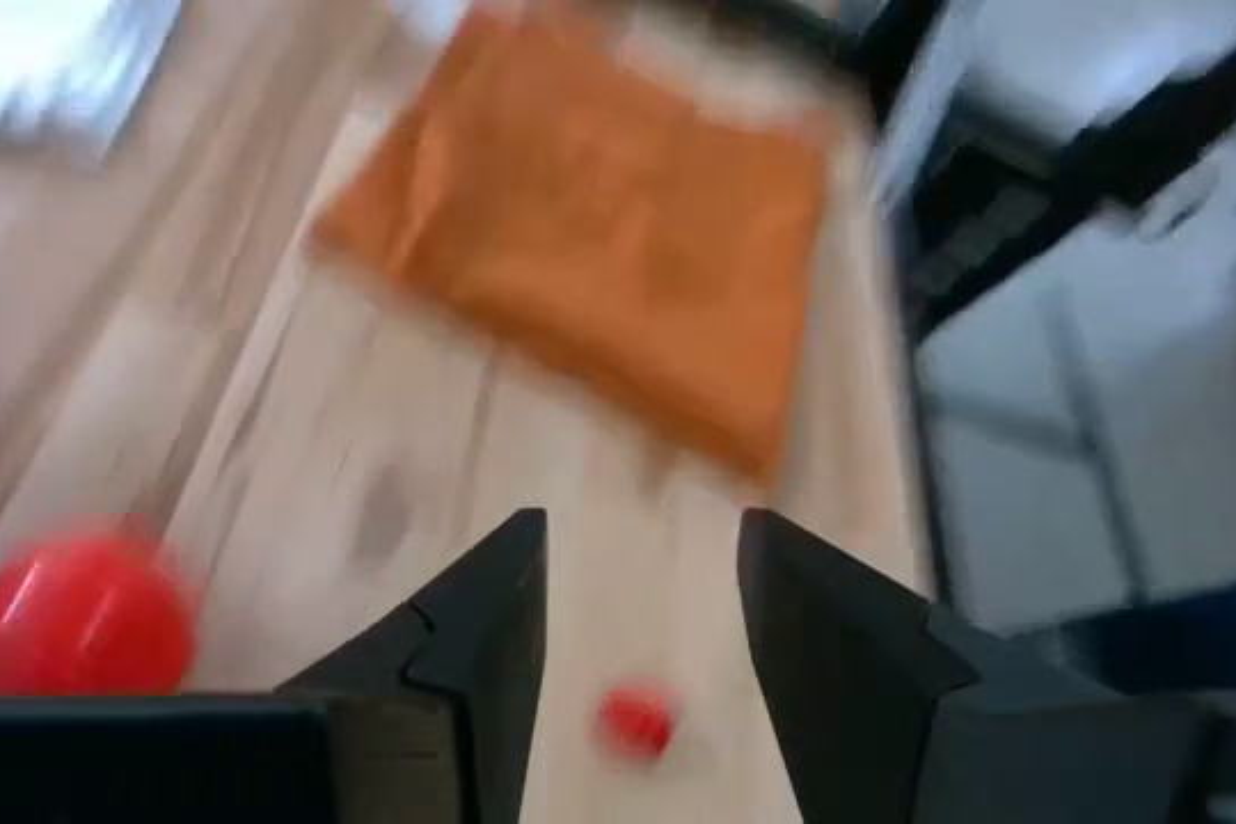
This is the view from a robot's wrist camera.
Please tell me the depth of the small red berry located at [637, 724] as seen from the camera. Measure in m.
I'd say 0.252 metres.
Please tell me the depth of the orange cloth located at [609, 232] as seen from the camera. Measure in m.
I'd say 0.367 metres.
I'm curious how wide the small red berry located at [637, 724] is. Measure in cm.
About 2.8 centimetres across.
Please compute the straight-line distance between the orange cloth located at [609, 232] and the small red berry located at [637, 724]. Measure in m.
Somewhere around 0.228 metres.
